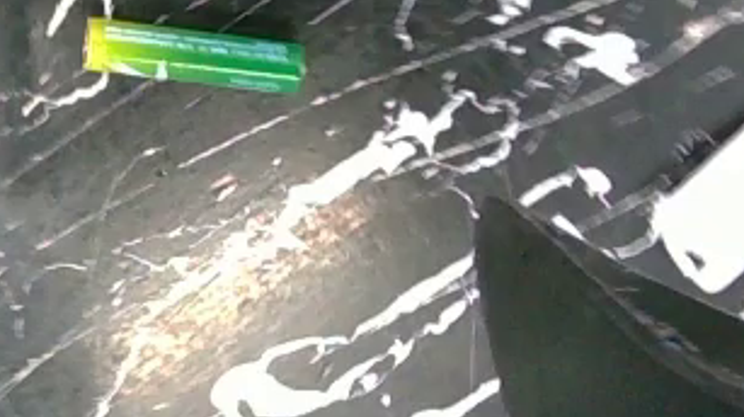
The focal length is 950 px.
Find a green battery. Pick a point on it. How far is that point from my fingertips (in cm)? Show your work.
Where the fingertips would meet: pixel (235, 226), depth ≈ 14.9 cm
Green battery: pixel (136, 49), depth ≈ 18.6 cm
Forward = object depth − fingertip depth = 18.6 − 14.9 = 3.7 cm
Right of the fingertips ≈ -2.0 cm
Down from the fingertips ≈ -3.0 cm
Total distance = √(forward² + right² + down²) = √(3.7² + (-2.0)² + (-3.0)²) = 5.2 cm
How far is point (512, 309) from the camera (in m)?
0.133
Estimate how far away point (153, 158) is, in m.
0.200
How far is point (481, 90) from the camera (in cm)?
20.5
